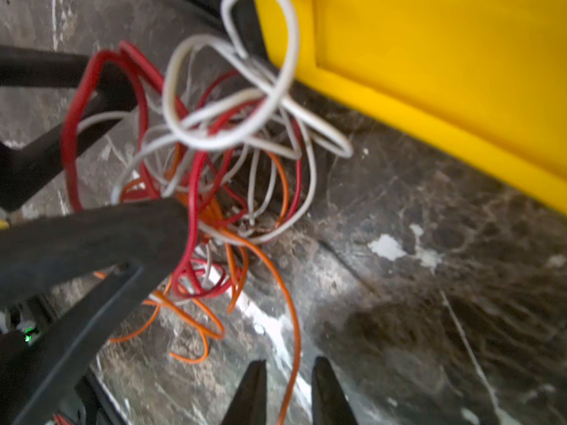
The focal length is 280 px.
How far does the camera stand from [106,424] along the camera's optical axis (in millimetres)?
233

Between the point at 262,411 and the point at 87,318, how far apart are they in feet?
0.179

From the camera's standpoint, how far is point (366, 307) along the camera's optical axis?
0.316 feet

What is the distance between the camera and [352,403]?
103 mm

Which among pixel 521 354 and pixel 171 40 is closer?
pixel 521 354

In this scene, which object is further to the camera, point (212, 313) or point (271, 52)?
point (212, 313)

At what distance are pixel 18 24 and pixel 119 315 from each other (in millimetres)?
315

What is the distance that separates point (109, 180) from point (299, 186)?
0.490 feet

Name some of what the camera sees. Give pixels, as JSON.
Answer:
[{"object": "orange strand", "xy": [293, 313]}]

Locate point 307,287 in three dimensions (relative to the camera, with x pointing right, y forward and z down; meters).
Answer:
(0.010, 0.109, 0.027)

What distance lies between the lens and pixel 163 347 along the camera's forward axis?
174 millimetres

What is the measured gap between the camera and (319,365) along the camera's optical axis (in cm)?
8.7

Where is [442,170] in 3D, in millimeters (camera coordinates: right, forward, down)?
(46, 79, -11)

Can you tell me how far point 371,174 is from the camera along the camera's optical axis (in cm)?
9.1

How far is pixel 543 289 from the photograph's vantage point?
69 mm

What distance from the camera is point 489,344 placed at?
0.252ft

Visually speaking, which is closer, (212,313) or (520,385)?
(520,385)

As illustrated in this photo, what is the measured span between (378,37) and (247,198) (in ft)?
0.271
